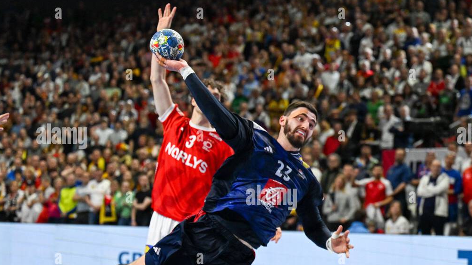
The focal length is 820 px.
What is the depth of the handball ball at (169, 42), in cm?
563.7
